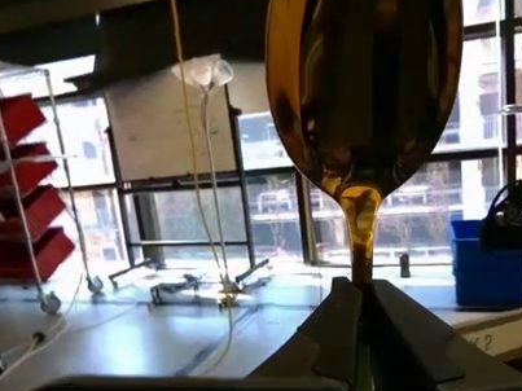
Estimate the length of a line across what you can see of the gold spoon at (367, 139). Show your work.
Actual span ≈ 3.9 cm
Edge pixels: (281, 139), (438, 139)
Span in pixels = 438 - 281 = 157 px
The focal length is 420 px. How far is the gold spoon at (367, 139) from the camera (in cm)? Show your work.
Depth = focal length × actual span / span in pixels = 420 × 3.9 / 157 = 10.4 cm
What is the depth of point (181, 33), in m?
3.180
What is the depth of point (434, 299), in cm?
260.7
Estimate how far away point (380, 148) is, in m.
0.103
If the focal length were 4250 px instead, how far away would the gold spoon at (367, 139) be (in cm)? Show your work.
Depth = focal length × actual span / span in pixels = 4250 × 3.9 / 157 = 105.6 cm
